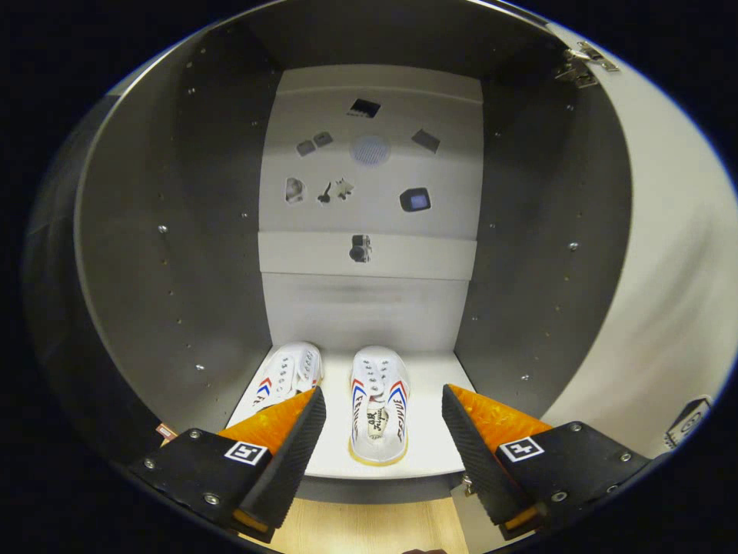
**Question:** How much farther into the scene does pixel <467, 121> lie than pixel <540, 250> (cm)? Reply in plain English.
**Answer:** About 11.3 cm further away.

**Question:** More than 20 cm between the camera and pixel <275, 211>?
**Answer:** yes

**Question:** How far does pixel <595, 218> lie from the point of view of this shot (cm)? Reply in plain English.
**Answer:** Depth: 12.0 cm.

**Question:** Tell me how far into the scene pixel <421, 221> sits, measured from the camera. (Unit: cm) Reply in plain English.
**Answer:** Roughly 35.6 cm from the viewpoint.

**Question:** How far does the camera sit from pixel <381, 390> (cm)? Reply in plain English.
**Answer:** The depth is 29.0 cm.

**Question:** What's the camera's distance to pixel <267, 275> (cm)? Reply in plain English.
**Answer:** Roughly 37.4 cm from the viewpoint.

